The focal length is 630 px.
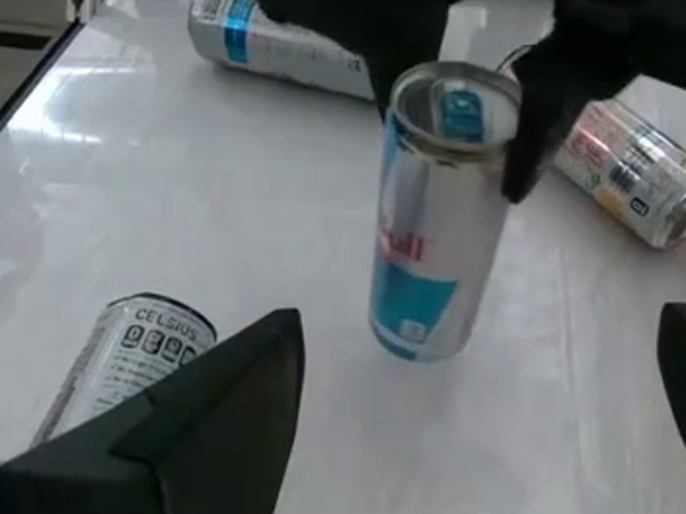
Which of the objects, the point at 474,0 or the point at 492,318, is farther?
the point at 474,0

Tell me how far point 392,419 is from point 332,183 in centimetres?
16.7

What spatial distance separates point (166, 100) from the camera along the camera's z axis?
47.9 centimetres

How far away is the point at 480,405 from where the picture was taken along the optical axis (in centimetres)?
31.8

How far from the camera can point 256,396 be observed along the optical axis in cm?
8.6

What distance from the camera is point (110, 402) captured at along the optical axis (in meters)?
0.274

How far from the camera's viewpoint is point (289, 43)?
1.438 ft

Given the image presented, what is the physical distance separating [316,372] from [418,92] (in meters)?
0.170

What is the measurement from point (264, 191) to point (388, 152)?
201 millimetres

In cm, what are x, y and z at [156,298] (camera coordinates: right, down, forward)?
(-8.4, 1.9, 30.4)

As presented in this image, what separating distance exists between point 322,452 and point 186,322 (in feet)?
0.295

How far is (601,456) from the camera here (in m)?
0.297

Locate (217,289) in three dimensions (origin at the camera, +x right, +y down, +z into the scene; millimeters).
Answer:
(-70, 18, 373)

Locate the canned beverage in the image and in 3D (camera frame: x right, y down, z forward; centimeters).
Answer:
[425,222], at (3.2, -1.3, 23.4)

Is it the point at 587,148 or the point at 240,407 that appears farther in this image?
the point at 587,148

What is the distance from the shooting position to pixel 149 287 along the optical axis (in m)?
0.377

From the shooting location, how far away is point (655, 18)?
0.466 feet

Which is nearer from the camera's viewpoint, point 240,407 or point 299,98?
point 240,407
